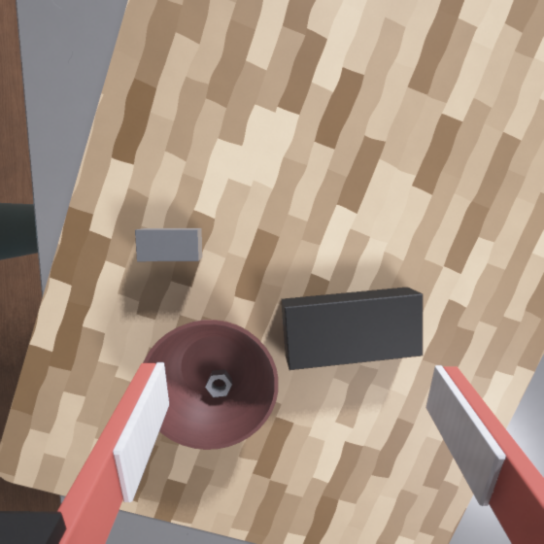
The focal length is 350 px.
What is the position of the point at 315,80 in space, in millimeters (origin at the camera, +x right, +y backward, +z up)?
(34, -273, 150)

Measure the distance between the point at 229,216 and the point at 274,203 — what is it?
1.50 inches

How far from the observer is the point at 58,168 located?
10.66 inches

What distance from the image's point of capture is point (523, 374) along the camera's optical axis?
330mm

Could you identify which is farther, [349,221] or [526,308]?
[526,308]

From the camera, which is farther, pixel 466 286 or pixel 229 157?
pixel 466 286

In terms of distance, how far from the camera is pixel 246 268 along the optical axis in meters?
0.294

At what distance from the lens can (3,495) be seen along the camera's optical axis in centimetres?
112.0

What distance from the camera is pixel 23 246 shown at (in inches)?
22.02

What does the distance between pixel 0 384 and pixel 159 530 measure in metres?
1.028

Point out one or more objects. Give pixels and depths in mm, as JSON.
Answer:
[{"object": "bowl", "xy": [191, 375], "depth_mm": 301}, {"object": "box", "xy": [353, 327], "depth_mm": 279}, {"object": "nut", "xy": [219, 390], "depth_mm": 299}, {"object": "block", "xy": [168, 244], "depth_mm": 262}]

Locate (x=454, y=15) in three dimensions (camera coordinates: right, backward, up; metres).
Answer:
(0.142, -0.273, 0.201)

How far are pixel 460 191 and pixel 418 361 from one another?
6.08 inches

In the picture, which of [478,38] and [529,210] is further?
[529,210]

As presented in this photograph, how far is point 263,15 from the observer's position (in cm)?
26.3

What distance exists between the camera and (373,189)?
0.291m

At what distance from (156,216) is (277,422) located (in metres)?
0.210

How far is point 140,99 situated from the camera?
0.873 ft
